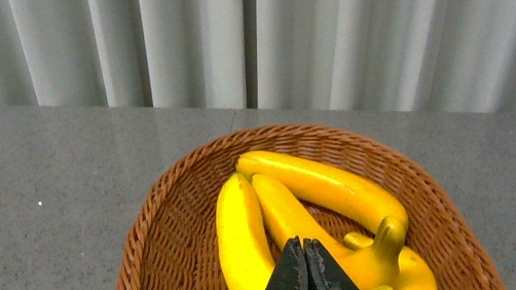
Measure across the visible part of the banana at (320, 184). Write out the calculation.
Real size ≈ 17.3 cm
Endpoints: (245, 152), (407, 222)
Size in pixels = √((407 - 245)² + (222 - 152)²) = 176 px
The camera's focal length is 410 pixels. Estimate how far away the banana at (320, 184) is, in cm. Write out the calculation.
Distance = focal length · real size / size in pixels = 410 · 17.3 / 176 = 40.3 cm
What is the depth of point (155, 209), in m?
0.338
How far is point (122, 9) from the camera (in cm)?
61.5
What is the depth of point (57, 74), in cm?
66.3
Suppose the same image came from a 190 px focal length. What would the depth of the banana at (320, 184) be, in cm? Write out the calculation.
Distance = focal length · real size / size in pixels = 190 · 17.3 / 176 = 18.7 cm
